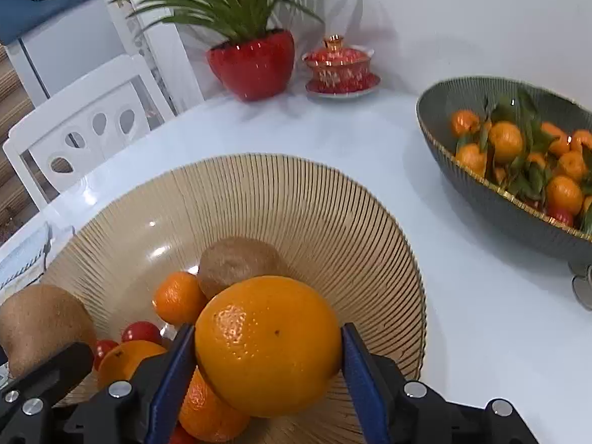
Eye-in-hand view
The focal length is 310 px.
### will need to grip the orange seen at column 267, row 336, how wide is it
52 mm

### What's the as-the-crow-flies distance from the orange seen at column 267, row 336 to the kiwi seen at column 40, row 318?
115 mm

